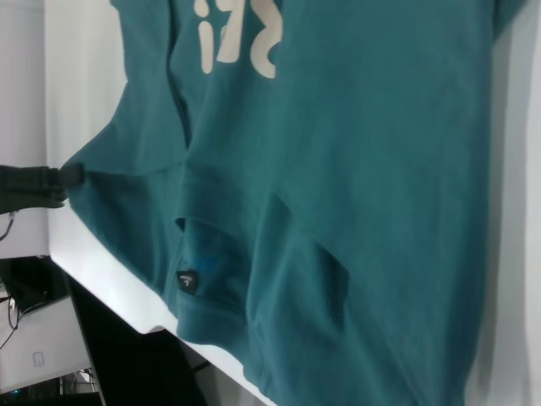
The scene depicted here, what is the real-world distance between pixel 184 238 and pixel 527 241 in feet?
0.741

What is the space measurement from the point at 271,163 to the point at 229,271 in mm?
97

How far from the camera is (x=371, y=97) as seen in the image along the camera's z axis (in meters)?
0.238

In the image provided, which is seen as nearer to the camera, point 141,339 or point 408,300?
point 408,300

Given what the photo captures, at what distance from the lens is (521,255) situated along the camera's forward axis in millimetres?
204

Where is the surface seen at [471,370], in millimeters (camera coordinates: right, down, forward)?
(83, 70, 219)

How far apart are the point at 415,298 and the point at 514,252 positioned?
4.4 centimetres

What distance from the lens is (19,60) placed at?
86.3 centimetres

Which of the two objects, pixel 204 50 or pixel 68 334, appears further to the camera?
pixel 68 334

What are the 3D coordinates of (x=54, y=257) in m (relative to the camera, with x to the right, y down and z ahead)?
(-0.362, 0.085, 0.848)

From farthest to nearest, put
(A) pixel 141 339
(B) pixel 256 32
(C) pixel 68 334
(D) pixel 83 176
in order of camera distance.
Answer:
(C) pixel 68 334, (A) pixel 141 339, (D) pixel 83 176, (B) pixel 256 32

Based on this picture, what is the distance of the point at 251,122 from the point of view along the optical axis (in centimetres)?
32.4

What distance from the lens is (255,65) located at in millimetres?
316

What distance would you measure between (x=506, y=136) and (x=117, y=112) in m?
0.402

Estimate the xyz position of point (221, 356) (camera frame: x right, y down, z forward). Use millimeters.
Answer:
(-41, 114, 390)

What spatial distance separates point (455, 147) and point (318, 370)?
0.466 feet

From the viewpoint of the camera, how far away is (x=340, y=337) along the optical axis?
0.883 feet

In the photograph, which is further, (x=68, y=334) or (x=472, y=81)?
(x=68, y=334)

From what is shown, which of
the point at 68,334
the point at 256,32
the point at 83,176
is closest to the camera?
the point at 256,32

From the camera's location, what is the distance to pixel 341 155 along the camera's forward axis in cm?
25.1

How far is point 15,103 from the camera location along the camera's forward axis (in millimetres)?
868

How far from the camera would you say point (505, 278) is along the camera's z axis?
0.211 meters

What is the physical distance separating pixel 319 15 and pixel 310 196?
0.091 meters
